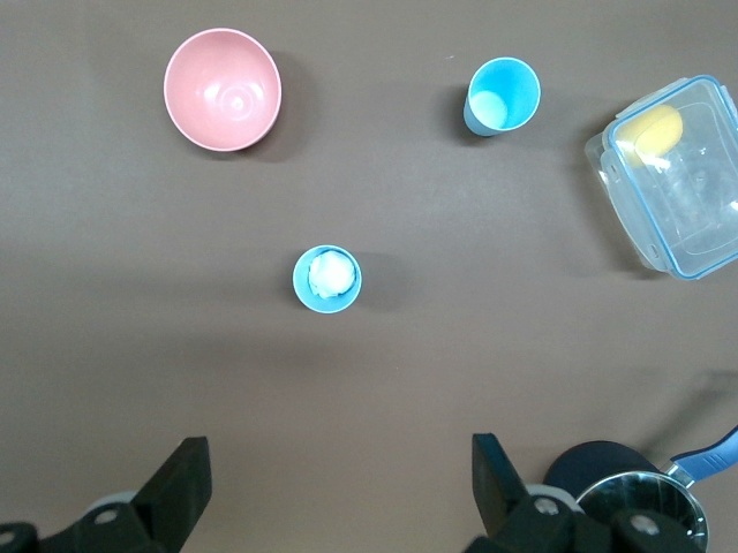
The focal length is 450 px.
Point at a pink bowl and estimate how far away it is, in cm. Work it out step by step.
Position in the image: (221, 80)
Edge pixels: (222, 29), (222, 150)
Span in the image = 150 - 29 = 121 px
True span ~ 13.2 cm
Depth = focal length * true span / span in the image = 450 * 13.2 / 121 = 49.1 cm
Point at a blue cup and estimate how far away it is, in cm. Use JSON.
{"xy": [503, 97], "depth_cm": 54.0}
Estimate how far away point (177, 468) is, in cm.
12.6
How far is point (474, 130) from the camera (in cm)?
54.7
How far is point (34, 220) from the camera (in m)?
0.577
